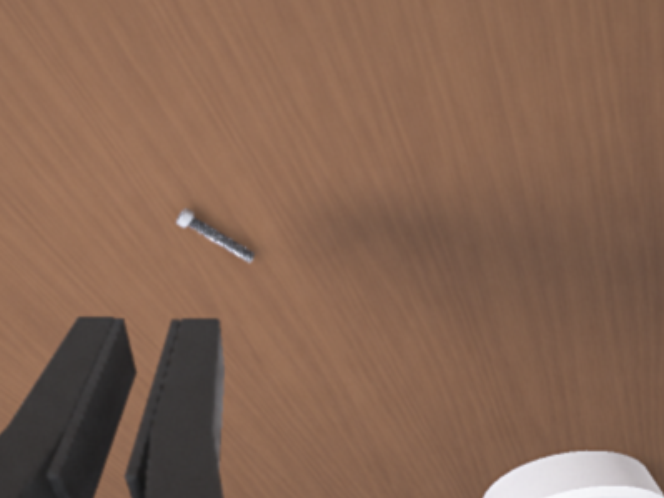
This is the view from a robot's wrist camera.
Does the surface at (x=94, y=214) appear on the right-hand side relative to the gripper?
Nope.
Identify whether the end effector should move up or down in the wrist image to point at the surface at (x=212, y=127).
Up.
How distant is the bolt from the gripper fingertips? Measure in centimetres.
About 6cm.
